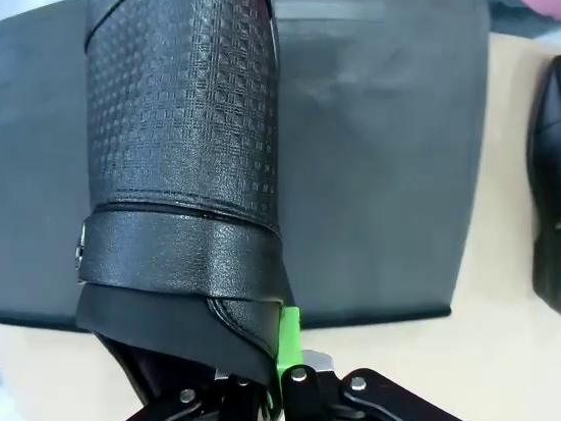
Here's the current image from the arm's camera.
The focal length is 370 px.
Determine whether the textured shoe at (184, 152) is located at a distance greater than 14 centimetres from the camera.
No
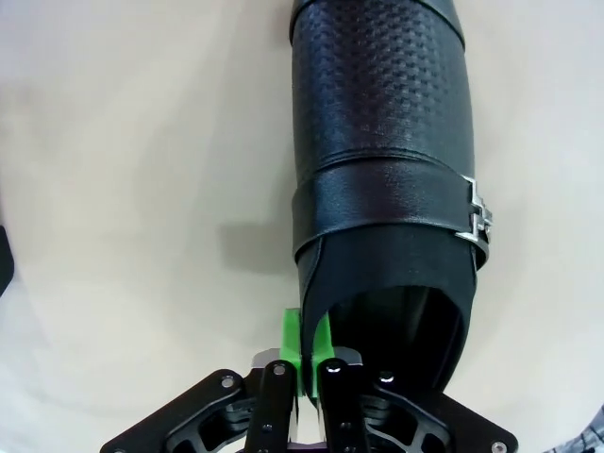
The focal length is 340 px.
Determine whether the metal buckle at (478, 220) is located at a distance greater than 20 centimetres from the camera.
No
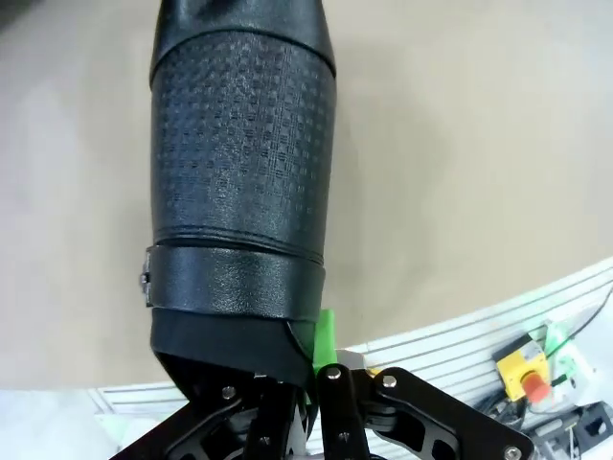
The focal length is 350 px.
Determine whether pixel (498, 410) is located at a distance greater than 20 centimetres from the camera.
Yes
